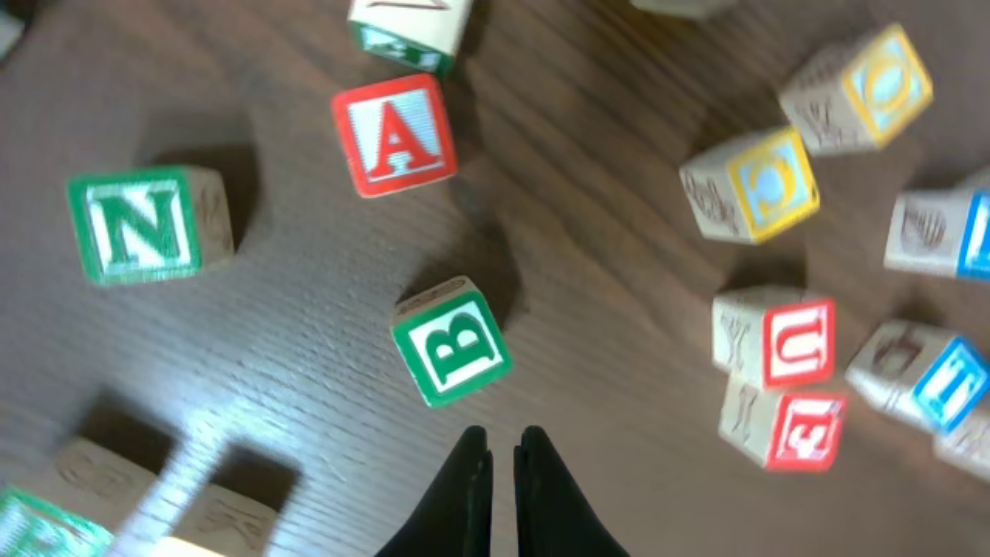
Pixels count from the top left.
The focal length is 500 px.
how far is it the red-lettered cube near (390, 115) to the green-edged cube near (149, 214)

7.0 centimetres.

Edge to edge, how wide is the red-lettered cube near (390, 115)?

3.0 centimetres.

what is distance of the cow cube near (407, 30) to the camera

13.9 centimetres.

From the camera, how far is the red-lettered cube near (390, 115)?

14.2 centimetres.

